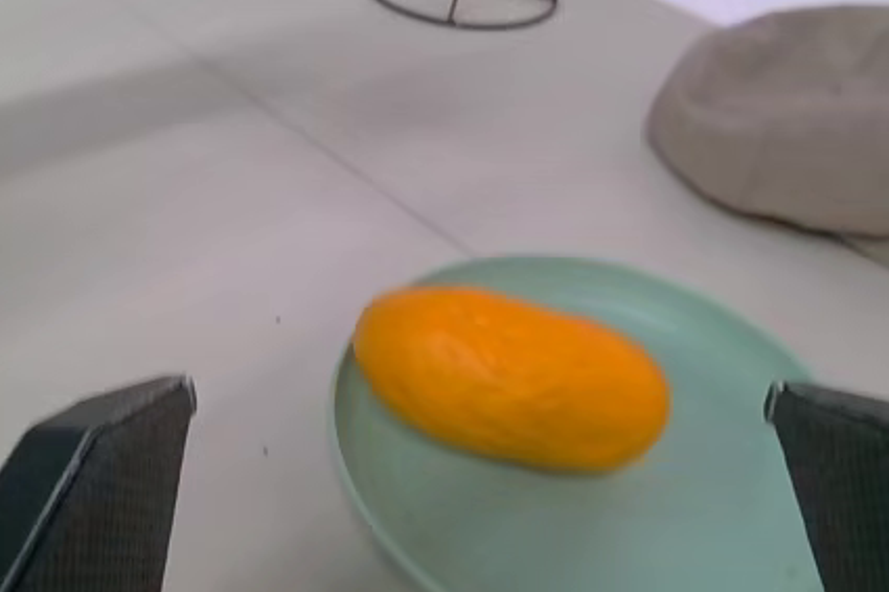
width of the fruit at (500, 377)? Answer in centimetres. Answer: 5.5 centimetres.
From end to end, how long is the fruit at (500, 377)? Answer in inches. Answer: 4.4 inches.
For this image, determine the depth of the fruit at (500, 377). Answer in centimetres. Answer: 27.2 centimetres.
